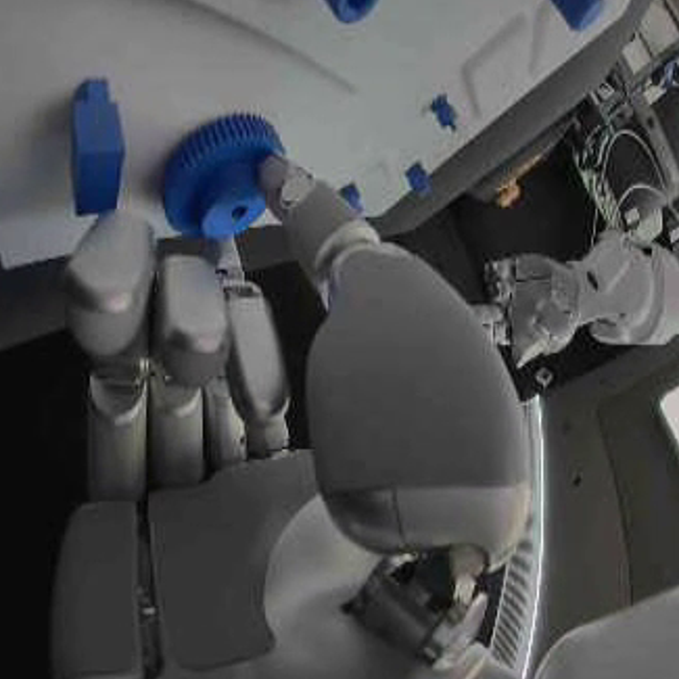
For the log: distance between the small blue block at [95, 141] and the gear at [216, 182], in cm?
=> roughly 6.5 centimetres
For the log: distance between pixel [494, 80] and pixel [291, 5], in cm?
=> roughly 18.4 centimetres
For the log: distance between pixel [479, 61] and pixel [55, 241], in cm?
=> roughly 24.8 centimetres
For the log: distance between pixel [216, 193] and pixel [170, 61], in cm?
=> roughly 5.3 centimetres
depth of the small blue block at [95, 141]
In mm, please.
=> roughly 42 millimetres
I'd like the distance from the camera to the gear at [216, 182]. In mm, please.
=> roughly 105 millimetres
